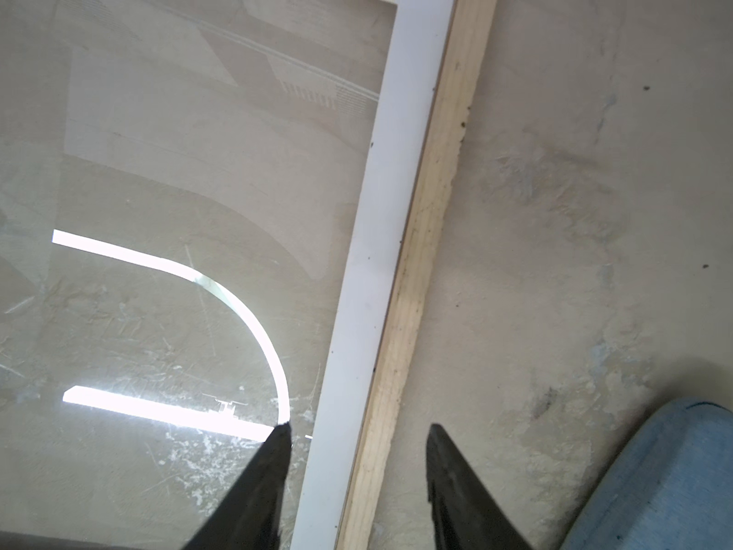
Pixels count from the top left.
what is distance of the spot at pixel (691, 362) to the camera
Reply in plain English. That's 19.5 centimeters.
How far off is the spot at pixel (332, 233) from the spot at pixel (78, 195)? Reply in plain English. ~12.8 centimeters
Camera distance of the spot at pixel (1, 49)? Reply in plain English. About 13.8 centimeters from the camera.
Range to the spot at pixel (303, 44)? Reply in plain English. It's roughly 14.9 centimeters from the lens.
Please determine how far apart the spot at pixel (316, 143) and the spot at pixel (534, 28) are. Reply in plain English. It's about 12.3 centimeters.
